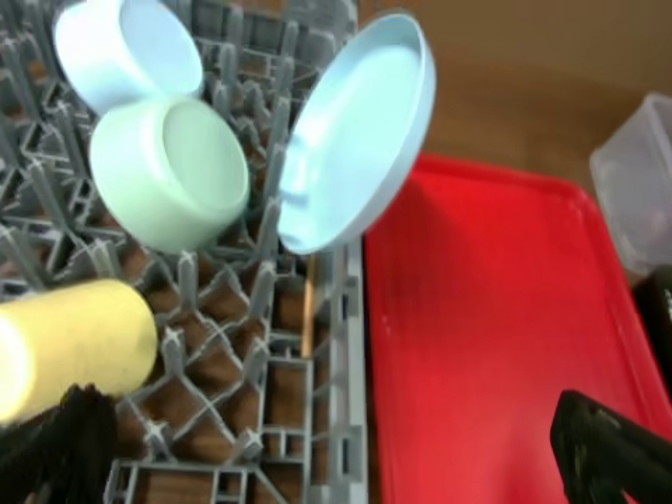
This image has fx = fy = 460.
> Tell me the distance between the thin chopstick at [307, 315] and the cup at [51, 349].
Approximately 18.2 centimeters
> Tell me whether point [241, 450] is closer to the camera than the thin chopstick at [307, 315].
Yes
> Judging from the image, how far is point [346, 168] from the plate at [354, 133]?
Approximately 3.0 centimeters
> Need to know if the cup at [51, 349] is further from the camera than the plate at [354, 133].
No
